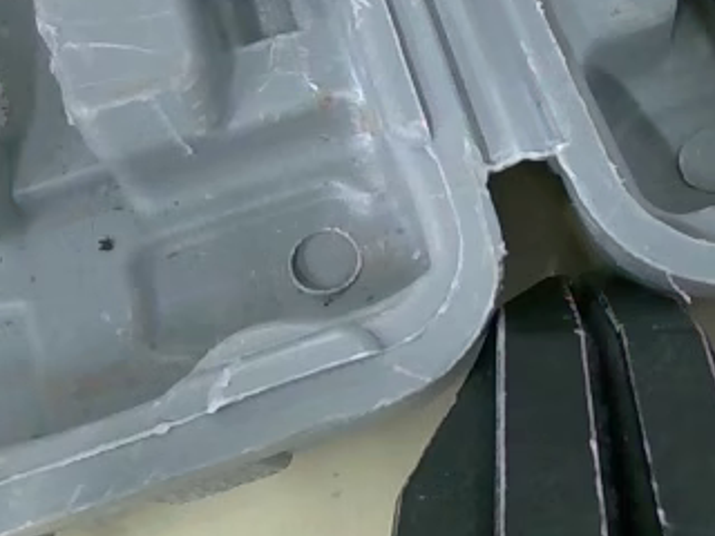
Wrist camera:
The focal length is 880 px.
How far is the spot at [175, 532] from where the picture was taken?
I'd estimate 102 mm.
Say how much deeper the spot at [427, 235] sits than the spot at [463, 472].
My estimate is 22 mm.
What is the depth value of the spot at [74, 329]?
Looks like 106 mm.
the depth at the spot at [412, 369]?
The spot at [412, 369] sits about 81 mm away.
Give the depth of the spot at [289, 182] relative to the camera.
It's 106 mm away.
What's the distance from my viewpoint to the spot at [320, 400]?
81 mm or so.
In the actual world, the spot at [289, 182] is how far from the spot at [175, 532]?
My estimate is 42 mm.
